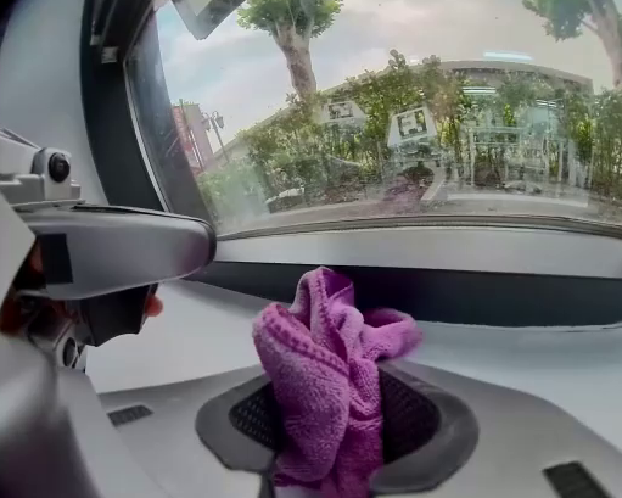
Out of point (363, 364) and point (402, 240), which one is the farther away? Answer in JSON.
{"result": "point (402, 240)"}
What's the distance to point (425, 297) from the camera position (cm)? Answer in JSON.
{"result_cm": 10.6}
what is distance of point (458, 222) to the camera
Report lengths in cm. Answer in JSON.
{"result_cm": 13.5}
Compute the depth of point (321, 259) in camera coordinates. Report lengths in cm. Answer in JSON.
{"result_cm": 15.0}
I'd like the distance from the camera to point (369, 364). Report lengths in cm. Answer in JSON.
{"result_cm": 7.7}
